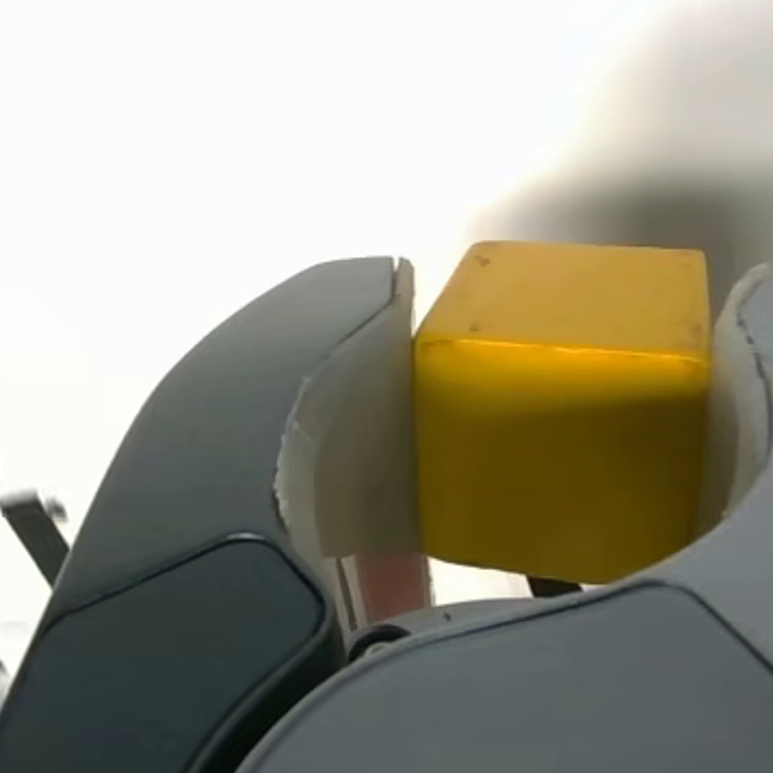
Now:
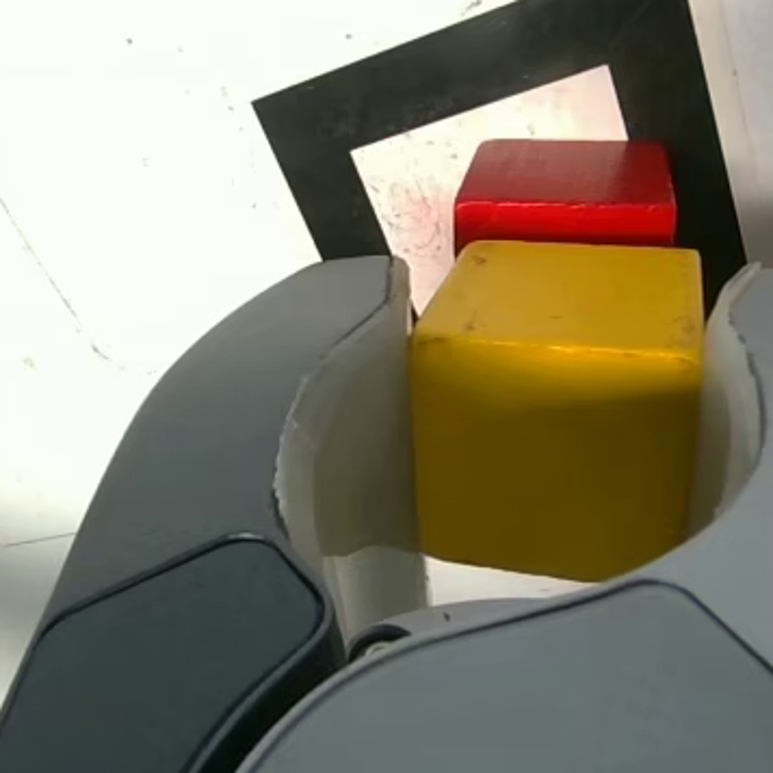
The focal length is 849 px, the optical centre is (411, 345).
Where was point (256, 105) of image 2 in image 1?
hidden
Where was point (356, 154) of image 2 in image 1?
hidden
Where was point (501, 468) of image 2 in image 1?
moved
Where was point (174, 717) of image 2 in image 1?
on the gripper
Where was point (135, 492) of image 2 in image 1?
on the gripper
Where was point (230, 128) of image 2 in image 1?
hidden
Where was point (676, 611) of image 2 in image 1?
on the gripper
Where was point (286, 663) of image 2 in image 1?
on the gripper
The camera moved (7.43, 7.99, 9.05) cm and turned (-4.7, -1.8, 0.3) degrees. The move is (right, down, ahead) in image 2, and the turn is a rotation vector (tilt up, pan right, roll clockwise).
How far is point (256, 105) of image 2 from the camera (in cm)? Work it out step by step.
Match in image 1: hidden, so can't triangulate
Estimated depth: about 19.7 cm
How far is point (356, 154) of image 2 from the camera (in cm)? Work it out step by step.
Match in image 1: hidden, so can't triangulate
Estimated depth: about 19.8 cm
